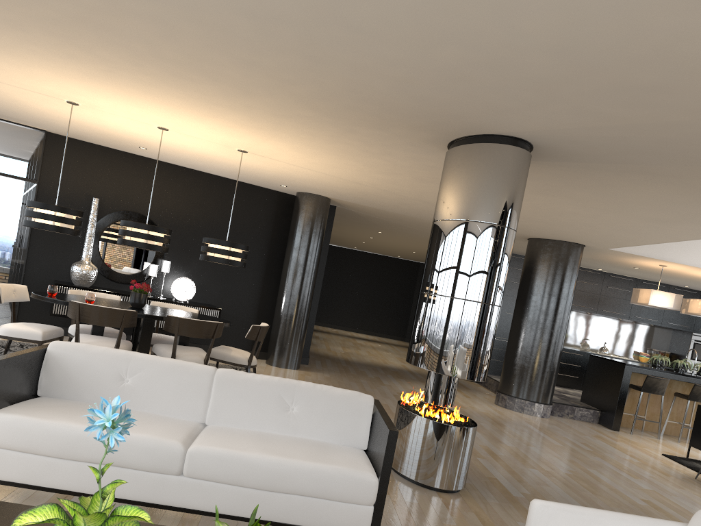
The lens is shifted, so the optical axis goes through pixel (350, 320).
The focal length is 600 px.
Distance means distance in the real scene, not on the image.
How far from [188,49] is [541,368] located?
7181mm

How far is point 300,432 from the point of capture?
3565 millimetres

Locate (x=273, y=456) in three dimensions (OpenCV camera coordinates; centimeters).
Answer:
(-38, 67, 301)

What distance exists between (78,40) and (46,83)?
167cm

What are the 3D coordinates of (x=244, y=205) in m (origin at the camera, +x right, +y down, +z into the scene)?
(-1.67, -1.82, 9.48)

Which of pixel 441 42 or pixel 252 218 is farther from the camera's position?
pixel 252 218

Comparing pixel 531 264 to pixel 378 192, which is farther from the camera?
pixel 531 264

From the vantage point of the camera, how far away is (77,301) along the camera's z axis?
20.2 feet

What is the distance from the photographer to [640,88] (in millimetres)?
3218

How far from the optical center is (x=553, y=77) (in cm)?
328

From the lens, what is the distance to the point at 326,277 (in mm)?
20227

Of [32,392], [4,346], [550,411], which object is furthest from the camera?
[550,411]

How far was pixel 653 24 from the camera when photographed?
2550 millimetres

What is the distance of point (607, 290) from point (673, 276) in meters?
1.53

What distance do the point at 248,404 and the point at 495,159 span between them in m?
2.57

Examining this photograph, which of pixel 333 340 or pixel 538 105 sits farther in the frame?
pixel 333 340

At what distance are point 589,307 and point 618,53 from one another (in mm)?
10344

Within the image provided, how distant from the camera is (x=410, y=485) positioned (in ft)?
15.3

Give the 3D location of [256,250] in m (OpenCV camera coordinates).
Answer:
(-1.51, -1.13, 9.66)

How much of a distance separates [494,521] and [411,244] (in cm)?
1097

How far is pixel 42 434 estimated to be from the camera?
287 centimetres

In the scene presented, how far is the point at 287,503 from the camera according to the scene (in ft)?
9.86

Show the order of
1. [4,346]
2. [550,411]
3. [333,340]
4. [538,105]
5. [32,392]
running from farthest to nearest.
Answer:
[333,340] > [550,411] > [4,346] > [538,105] > [32,392]
